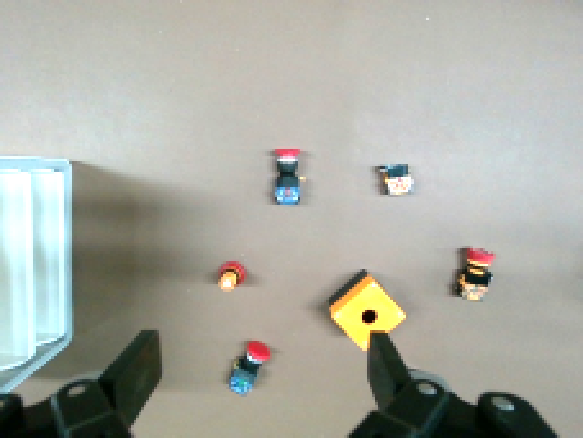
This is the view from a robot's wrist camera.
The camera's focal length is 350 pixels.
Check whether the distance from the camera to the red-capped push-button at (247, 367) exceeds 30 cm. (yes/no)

yes

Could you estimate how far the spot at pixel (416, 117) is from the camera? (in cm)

50.3

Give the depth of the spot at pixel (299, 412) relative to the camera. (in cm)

57.4

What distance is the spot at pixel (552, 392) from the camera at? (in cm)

57.5

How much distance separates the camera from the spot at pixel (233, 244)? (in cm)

52.7

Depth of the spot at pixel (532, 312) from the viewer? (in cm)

55.3

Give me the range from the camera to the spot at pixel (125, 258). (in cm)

52.8

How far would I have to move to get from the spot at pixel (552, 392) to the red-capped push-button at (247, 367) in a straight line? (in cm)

50.0

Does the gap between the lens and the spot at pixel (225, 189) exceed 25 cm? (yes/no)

yes

